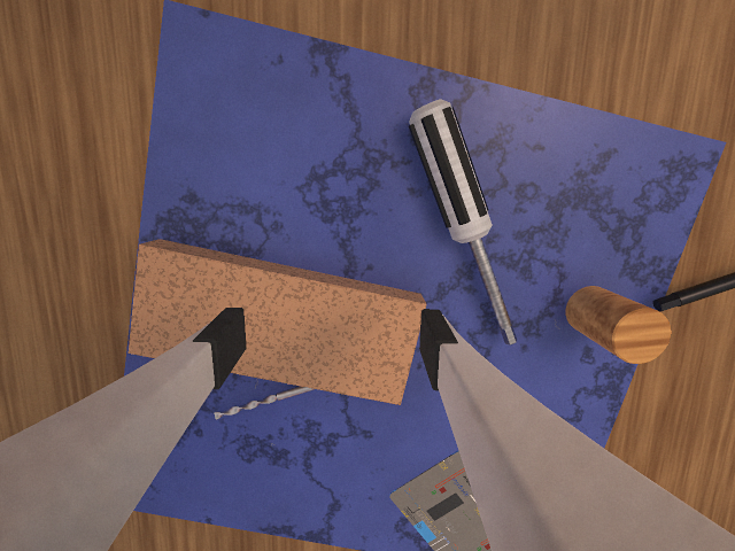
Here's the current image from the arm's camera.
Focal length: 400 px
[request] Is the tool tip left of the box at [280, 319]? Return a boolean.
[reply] false
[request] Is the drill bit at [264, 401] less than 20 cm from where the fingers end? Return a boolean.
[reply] true
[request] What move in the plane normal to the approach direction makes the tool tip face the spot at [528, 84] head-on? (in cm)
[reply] right 9 cm, up 10 cm
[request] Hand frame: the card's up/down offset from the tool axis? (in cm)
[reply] down 15 cm
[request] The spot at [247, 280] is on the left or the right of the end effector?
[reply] left
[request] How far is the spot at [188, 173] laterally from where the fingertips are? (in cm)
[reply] left 8 cm
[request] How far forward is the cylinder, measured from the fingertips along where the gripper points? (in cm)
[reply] approximately 3 cm
